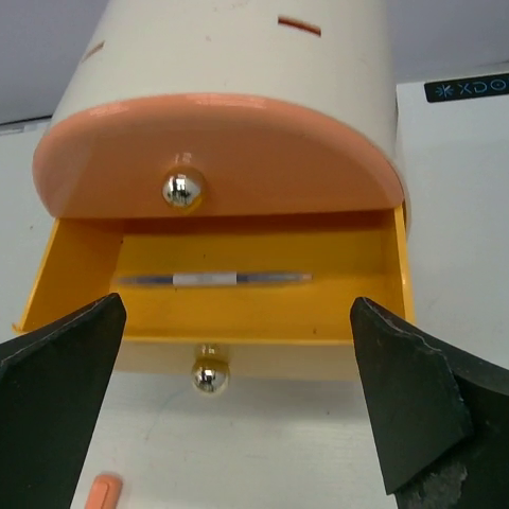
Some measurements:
From the fingertips, the distance to the pen at (215, 279) comes to 158 millimetres.
The open yellow drawer at (72, 291) lies ahead of the gripper tips, along the gripper axis, by 78 millimetres.
Measured sideways from the fingers, the position of the open yellow drawer at (72, 291) is 116 millimetres left.
